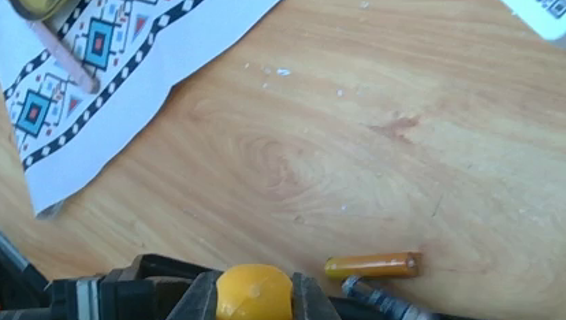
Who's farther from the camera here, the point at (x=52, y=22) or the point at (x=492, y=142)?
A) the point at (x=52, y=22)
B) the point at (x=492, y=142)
A
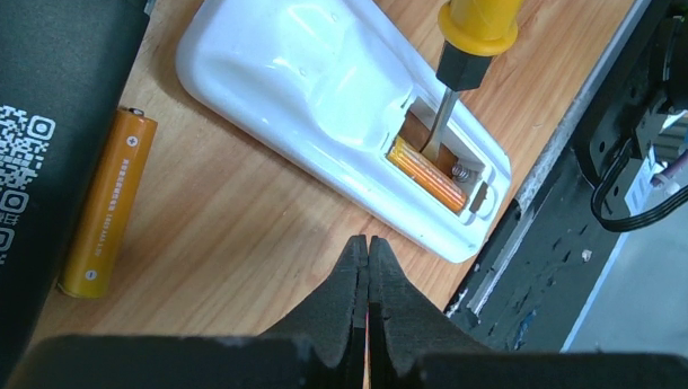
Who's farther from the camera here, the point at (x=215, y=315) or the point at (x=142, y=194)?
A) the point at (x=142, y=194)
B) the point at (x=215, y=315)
B
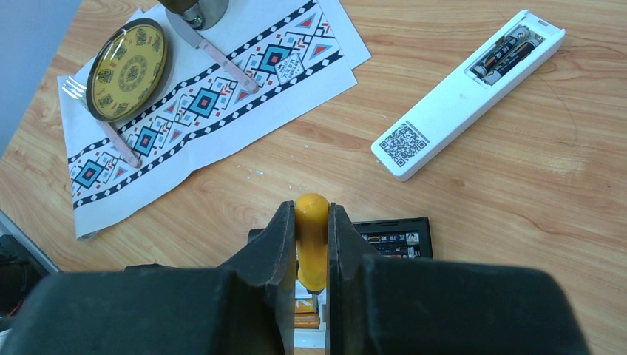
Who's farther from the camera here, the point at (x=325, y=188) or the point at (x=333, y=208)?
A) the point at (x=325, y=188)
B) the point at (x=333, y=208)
A
